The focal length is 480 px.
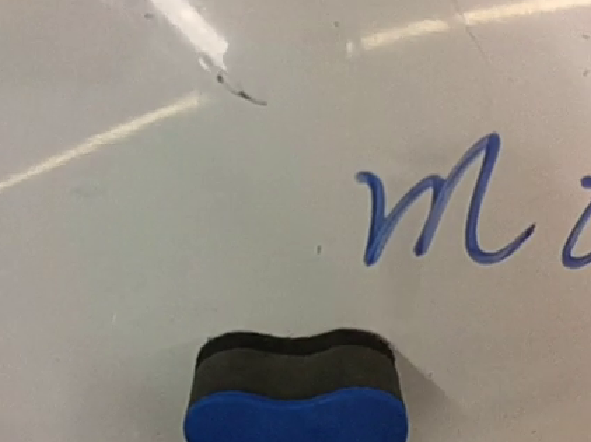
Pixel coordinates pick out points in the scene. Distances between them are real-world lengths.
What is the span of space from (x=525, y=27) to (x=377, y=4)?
2.7 cm

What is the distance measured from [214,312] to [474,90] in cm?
6.2

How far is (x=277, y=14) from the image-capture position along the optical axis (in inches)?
2.84

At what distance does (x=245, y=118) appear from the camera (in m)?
0.078

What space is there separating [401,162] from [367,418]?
0.143ft

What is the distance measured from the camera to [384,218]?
0.083m

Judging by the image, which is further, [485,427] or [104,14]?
[485,427]

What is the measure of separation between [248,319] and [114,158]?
39 mm

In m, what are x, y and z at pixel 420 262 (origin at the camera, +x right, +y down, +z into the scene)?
(0.023, 0.007, 0.086)

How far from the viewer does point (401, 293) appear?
88 millimetres

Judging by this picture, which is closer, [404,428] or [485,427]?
[404,428]

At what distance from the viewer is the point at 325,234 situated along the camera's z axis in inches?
3.31

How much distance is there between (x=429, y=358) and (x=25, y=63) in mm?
97

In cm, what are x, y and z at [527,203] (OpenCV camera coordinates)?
(4.3, -0.4, 8.2)

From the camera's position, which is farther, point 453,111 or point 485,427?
point 485,427

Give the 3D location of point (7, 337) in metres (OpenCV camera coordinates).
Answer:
(-0.064, 0.025, 0.091)

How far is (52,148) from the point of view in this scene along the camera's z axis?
0.080m

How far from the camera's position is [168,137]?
7.9 cm

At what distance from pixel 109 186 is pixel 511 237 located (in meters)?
0.075

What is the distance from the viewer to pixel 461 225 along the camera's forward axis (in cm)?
8.3

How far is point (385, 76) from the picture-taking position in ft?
0.248
